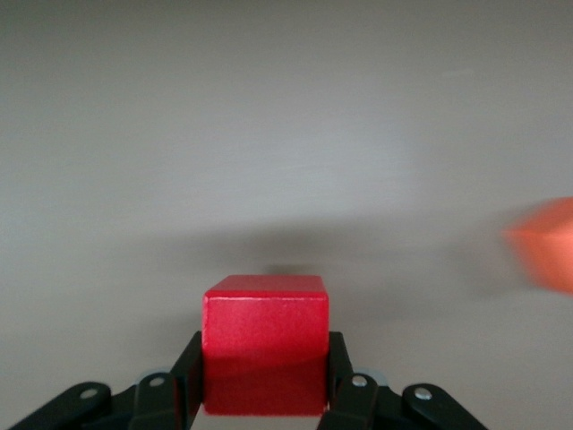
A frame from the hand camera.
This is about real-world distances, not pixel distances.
Prompt: Measure the straight-line distance from point (x=106, y=300) to point (x=113, y=399). Tell me briefly.
Response: It's about 16.6 cm.

Prompt: Which is farther away in this picture, point (x=113, y=399) or point (x=118, y=290)? Tell me briefly.
Response: That would be point (x=118, y=290).

Prompt: Give me the depth of point (x=309, y=128). Tell me briefly.
Response: Approximately 25.3 cm.

Prompt: Estimate the distance between the camera and point (x=106, y=300). Tell me briefly.
Response: 25.5 cm or so.

Prompt: Is the separation between point (x=528, y=177) and the camera under 49 cm?
Response: Yes

